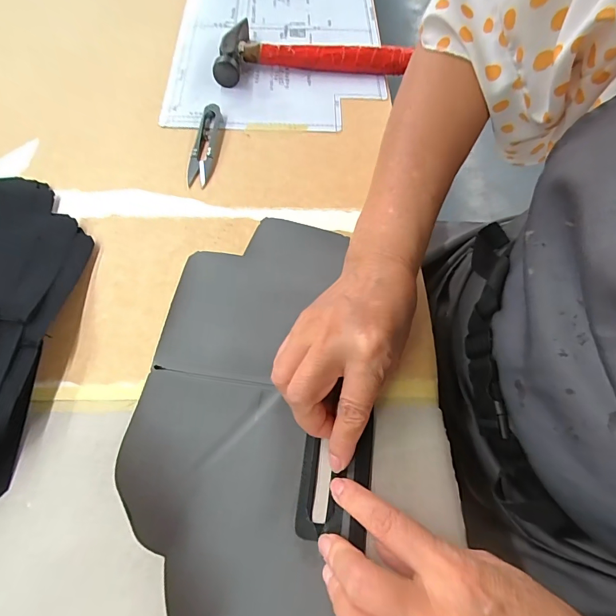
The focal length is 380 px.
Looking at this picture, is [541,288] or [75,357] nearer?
[541,288]

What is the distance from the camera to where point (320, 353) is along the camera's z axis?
0.765 ft

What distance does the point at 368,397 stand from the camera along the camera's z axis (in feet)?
0.757

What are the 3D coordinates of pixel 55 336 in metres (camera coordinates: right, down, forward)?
(-0.190, 0.022, 0.289)

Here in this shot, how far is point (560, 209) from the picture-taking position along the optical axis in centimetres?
21.6

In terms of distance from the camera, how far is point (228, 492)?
248mm

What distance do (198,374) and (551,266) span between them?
9.57 inches

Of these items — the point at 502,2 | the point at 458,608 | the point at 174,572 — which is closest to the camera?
the point at 458,608

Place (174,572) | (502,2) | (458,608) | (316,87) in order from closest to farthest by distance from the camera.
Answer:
(458,608) → (174,572) → (502,2) → (316,87)

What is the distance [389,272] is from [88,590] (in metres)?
0.271

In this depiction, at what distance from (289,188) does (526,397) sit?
0.859 feet

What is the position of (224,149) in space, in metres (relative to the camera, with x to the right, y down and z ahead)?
(-0.084, -0.159, 0.382)

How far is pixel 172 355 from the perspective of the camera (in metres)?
0.288

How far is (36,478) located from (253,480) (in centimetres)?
14.0

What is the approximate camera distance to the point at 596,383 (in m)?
0.217

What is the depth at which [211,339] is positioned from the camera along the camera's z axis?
297mm

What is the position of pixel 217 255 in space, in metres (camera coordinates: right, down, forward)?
(-0.077, -0.046, 0.329)

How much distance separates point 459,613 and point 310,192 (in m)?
0.321

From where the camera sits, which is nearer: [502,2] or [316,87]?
[502,2]

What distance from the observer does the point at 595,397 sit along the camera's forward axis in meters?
0.217

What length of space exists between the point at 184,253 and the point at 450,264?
0.942 feet

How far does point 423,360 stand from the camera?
29.5cm
